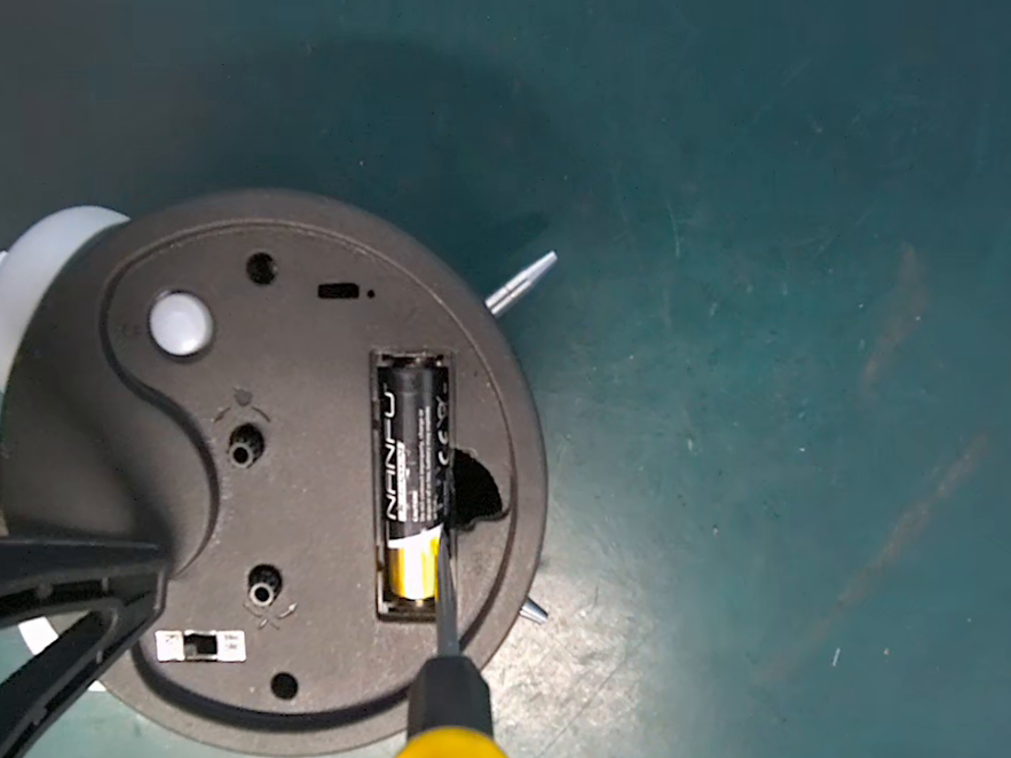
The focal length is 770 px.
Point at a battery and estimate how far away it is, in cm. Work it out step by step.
Pixel: (415, 376)
Edges: (411, 356), (419, 605)
Apparent size = √((419 − 411)² + (605 − 356)²) = 249 px
Actual size ≈ 5.0 cm
Depth = focal length × actual size / apparent size = 770 × 5.0 / 249 = 15.5 cm
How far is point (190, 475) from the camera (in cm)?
16.2
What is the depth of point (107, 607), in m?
0.153
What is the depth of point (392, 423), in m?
0.160
